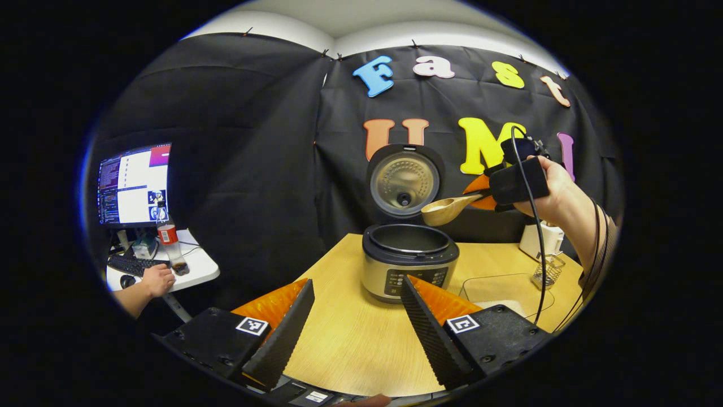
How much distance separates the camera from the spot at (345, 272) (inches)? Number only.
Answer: 19
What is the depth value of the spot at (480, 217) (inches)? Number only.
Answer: 26
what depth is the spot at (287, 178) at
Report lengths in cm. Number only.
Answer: 82
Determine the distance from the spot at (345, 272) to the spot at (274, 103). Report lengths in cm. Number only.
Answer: 91
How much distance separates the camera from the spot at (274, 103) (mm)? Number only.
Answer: 685
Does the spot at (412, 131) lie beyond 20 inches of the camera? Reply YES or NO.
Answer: YES
